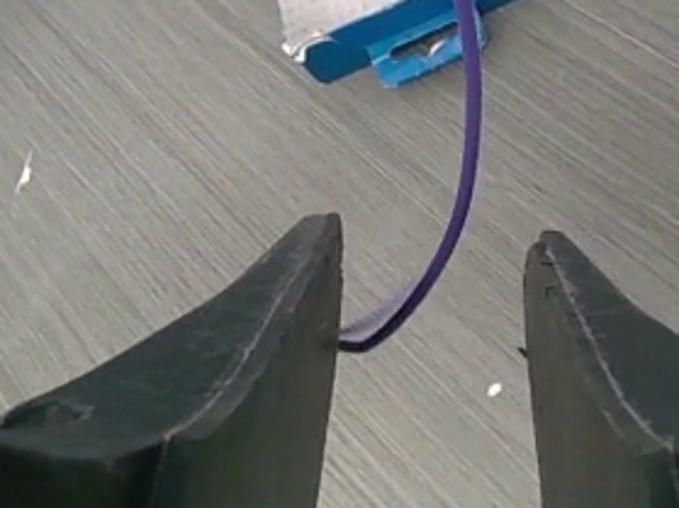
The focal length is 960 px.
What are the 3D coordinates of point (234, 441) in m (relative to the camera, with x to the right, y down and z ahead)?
(-0.008, 0.015, 0.083)

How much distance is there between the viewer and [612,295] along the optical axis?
0.366 feet

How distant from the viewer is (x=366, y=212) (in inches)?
15.97

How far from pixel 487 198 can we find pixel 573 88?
0.057 meters

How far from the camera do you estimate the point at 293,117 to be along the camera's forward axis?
1.440ft

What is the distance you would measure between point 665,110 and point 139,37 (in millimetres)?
277

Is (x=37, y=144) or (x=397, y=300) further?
(x=37, y=144)

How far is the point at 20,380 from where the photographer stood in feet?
1.519

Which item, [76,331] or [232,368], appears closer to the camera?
[232,368]

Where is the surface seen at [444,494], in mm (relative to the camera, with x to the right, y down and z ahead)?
(39, 86, 356)

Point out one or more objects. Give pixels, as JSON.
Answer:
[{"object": "strand", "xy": [473, 86]}]

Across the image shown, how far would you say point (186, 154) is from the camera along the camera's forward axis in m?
0.461

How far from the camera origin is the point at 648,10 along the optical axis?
14.69 inches

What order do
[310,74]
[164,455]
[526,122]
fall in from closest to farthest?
[164,455] < [526,122] < [310,74]

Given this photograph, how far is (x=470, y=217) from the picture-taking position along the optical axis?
0.383 metres

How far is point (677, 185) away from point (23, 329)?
307mm

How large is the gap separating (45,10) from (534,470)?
14.70 inches

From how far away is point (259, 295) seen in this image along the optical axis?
114 millimetres
